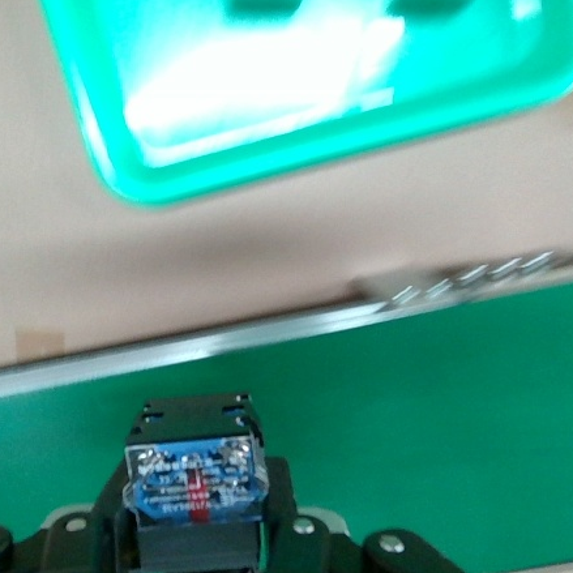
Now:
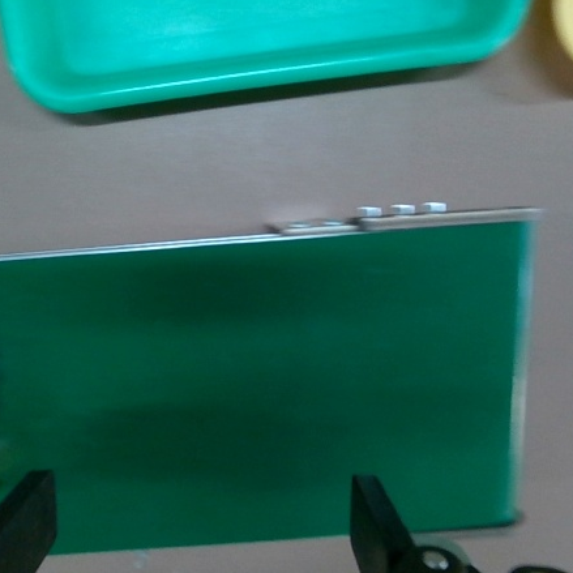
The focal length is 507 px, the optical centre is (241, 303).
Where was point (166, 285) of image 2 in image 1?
[281, 373]
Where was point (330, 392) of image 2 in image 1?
[445, 450]
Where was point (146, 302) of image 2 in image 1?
[263, 390]
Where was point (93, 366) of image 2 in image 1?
hidden
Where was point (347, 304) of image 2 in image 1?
[457, 370]
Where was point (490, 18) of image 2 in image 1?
[566, 57]
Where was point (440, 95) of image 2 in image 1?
[514, 134]
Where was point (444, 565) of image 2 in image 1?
on the gripper
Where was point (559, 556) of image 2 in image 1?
out of view
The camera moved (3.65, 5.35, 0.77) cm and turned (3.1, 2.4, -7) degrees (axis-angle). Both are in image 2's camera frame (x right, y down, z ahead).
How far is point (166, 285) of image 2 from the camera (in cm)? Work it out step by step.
Same point in image 1: (281, 373)
Lens distortion: small
Corrected for the turn = (281, 373) rotated by (-3.1, -2.4, 7) degrees = (249, 404)
Disparity in y = 404 − 285 = 119 px
Pixels from centre = 404 − 303 = 101 px
Depth = (focal length × move down − pixels from centre × move ahead) / disparity = (507 × 5.35 − 101 × 0.77) / 119 = (2712.45 − 77.77) / 119 = 2634.68 / 119 = 22.1 cm
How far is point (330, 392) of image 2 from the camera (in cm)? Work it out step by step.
Same point in image 1: (445, 450)
Lens distortion: small
Corrected for the turn = (445, 450) rotated by (-3.1, -2.4, 7) degrees = (403, 500)
Disparity in y = 500 − 392 = 108 px
Pixels from centre = 500 − 303 = 197 px
Depth = (focal length × move down − pixels from centre × move ahead) / disparity = (507 × 5.35 − 197 × 0.77) / 108 = (2712.45 − 151.69) / 108 = 2560.76 / 108 = 23.7 cm
